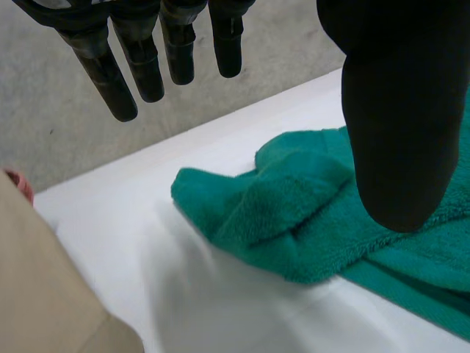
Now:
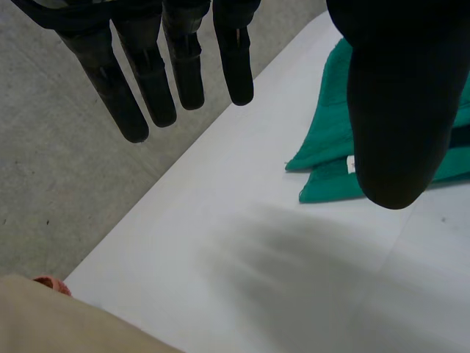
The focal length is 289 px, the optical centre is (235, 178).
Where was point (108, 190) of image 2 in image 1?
[118, 127]
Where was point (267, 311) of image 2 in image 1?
[195, 292]
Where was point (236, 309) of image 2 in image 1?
[169, 278]
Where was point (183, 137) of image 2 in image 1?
[209, 110]
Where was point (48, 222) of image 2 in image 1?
[51, 132]
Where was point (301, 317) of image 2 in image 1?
[221, 311]
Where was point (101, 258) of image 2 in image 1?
[84, 185]
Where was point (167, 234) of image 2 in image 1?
[149, 188]
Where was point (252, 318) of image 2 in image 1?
[178, 293]
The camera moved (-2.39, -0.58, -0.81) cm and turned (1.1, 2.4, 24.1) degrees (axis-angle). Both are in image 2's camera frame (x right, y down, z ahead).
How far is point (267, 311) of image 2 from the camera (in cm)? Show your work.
Match in image 1: (195, 292)
Lens distortion: small
With the camera's turn undone = (195, 292) rotated by (-1.1, -2.4, -24.1) degrees = (234, 308)
Parallax in x = 234 − 267 = -33 px
Pixels from centre = 234 − 235 = -1 px
Depth = (focal length × move right − pixels from centre × move ahead) / parallax = (289 × (-2.39) − (-1) × (-0.81)) / (-33) = (-690.71 − 0.81) / (-33) = -691.52 / (-33) = 21.0 cm
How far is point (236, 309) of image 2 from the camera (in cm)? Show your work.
Match in image 1: (169, 278)
Lens distortion: small
With the camera's turn undone = (169, 278) rotated by (-1.1, -2.4, -24.1) degrees = (205, 306)
Parallax in x = 205 − 236 = -31 px
Pixels from centre = 205 − 235 = -30 px
Depth = (focal length × move right − pixels from centre × move ahead) / parallax = (289 × (-2.39) − (-30) × (-0.81)) / (-31) = (-690.71 − 24.3) / (-31) = -715.01 / (-31) = 23.1 cm
